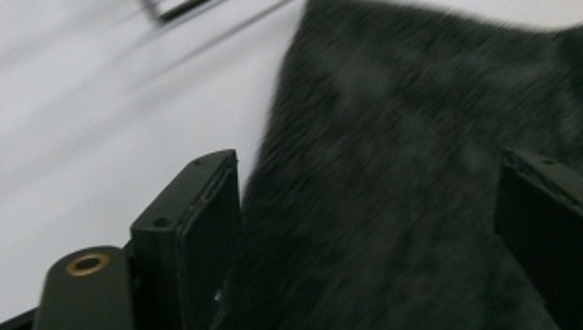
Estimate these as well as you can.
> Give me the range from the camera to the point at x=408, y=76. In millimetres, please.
164
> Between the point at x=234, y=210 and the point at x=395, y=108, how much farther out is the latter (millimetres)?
59
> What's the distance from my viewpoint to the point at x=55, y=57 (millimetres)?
197
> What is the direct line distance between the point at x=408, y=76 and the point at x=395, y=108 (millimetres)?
17
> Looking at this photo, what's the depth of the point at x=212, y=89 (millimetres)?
188
